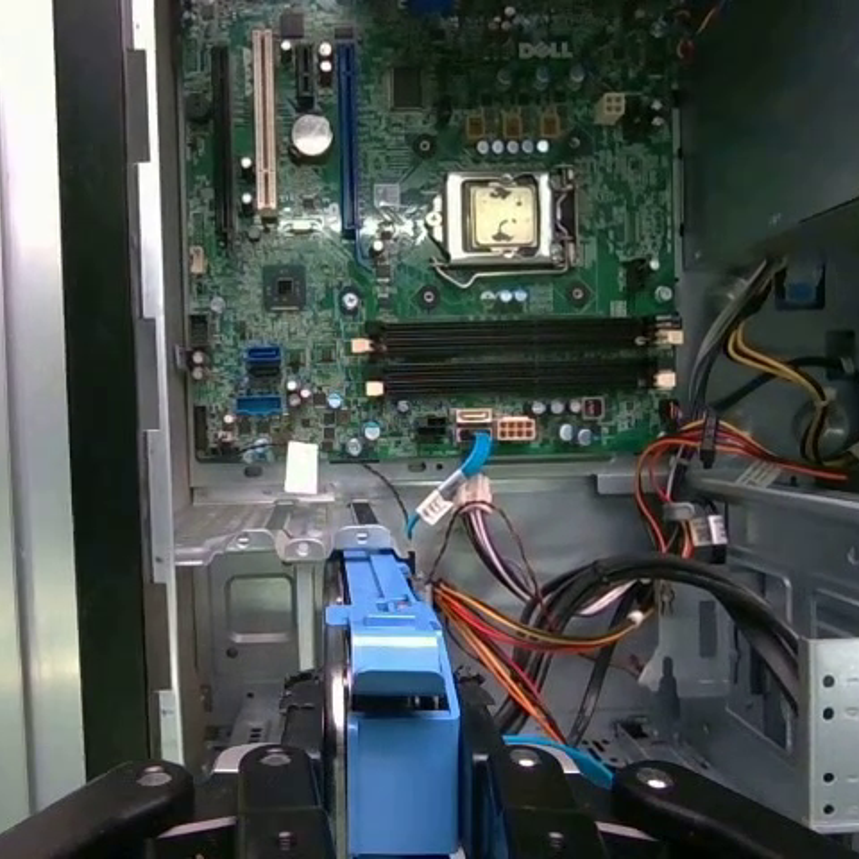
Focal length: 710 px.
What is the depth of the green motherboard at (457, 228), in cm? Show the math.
Physical span: about 24.7 cm
Edges: (187, 231), (675, 226)
Span in pixels = sqrt((675 - 187)^2 + (231 - 226)^2) = 488 px
Depth = focal length * physical span / span in pixels = 710 * 24.7 / 488 = 35.9 cm
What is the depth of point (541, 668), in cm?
32.0
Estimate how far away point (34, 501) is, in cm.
37.5
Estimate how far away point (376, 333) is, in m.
0.35
